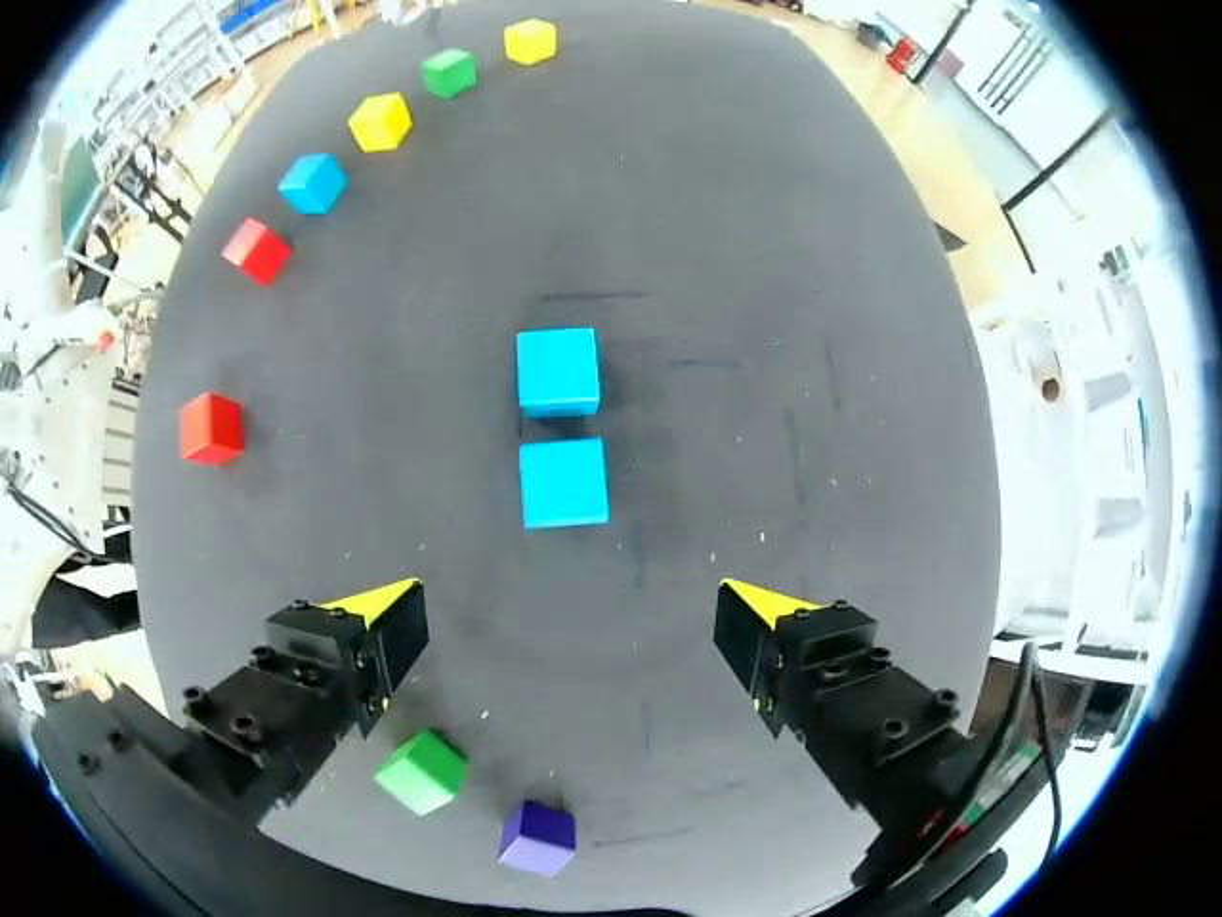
Query: Is the width of the blue cube near (562, 472) small enough for fingers that open to 2.5in? Yes or no?
Result: yes
Query: To place the green cube near (422, 774) at the yellow cube near (379, 128), would a person move it down or up in the picture?
Result: up
Query: to bring the yellow cube near (379, 128) to the green cube near (422, 774), closer to camera or farther from camera?
Result: closer
